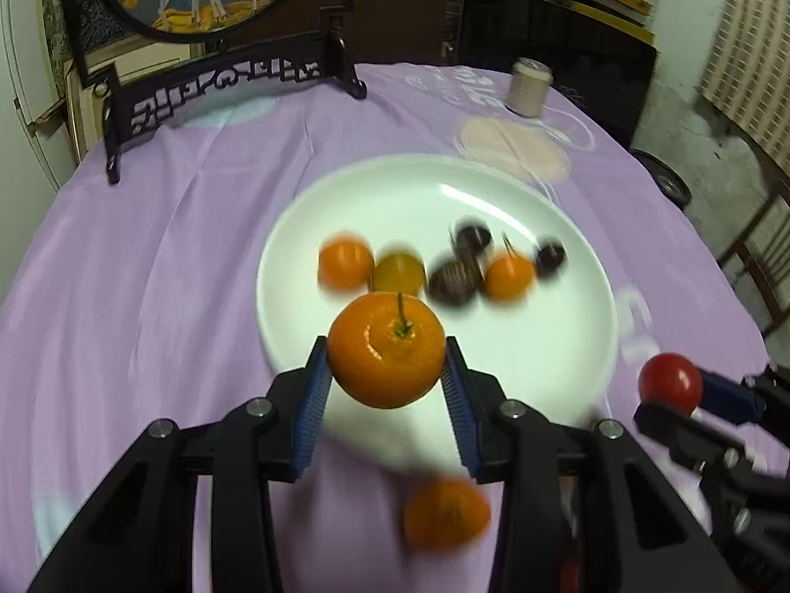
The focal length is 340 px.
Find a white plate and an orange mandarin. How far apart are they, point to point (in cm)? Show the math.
White plate: pixel (522, 349), depth ≈ 21.4 cm
Orange mandarin: pixel (386, 349), depth ≈ 9.6 cm
Offset in the image plane ≈ 10.2 cm
Depth offset = 21.4 - 9.6 = 11.8 cm
Total distance = √(offset in the image plane² + depth offset²) = √(10.2² + 11.8²) = 15.6 cm
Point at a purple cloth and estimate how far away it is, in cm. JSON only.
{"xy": [138, 294], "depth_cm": 21.7}
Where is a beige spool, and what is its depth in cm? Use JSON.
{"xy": [529, 88], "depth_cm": 44.5}
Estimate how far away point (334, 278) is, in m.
0.221
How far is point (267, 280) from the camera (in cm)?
20.4
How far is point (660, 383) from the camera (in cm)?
9.2
